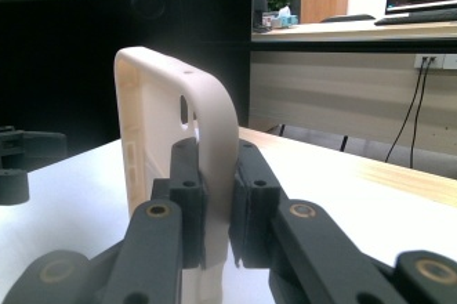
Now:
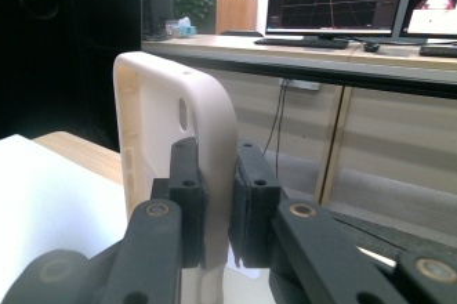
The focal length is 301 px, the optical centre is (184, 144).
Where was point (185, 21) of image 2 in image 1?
[285, 11]
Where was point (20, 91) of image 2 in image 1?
hidden
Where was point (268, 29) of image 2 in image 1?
[389, 8]
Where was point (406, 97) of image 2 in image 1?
out of view
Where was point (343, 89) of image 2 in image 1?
out of view
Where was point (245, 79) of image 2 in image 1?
[367, 65]
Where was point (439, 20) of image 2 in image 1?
out of view
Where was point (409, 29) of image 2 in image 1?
out of view
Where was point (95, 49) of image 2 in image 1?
[201, 44]
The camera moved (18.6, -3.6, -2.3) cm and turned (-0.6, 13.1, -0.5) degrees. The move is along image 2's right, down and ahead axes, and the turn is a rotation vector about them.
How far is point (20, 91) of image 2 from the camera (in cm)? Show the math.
Same point in image 1: hidden, so can't triangulate
Depth by eye ≈ 144.2 cm
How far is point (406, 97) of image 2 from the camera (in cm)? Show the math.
Same point in image 1: out of view, so can't triangulate
Depth by eye ≈ 112.1 cm
